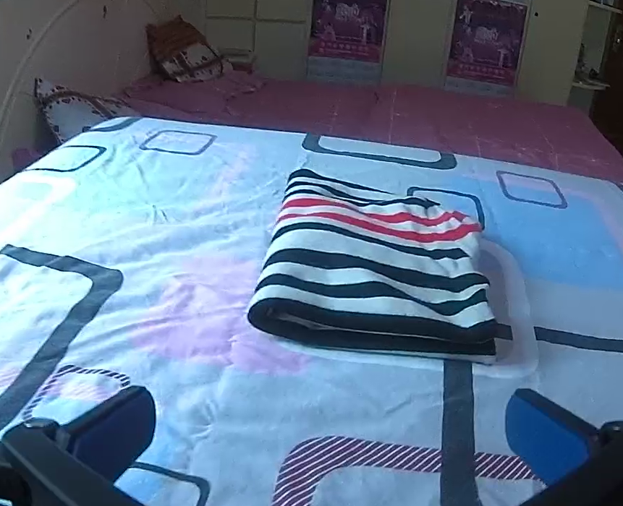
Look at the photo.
[INFO] point column 488, row 450 camera depth (centimetres): 36.2
[INFO] the cream headboard located at column 57, row 13 z-depth (centimetres): 132.1
[INFO] farther object (point column 271, row 426 | point column 457, row 29): point column 457, row 29
[INFO] point column 299, row 70 depth (centimetres): 283.5
[INFO] range to point column 408, row 476 (centimetres): 34.3
[INFO] lens-to-point column 475, row 63 distance (centimetres): 271.8
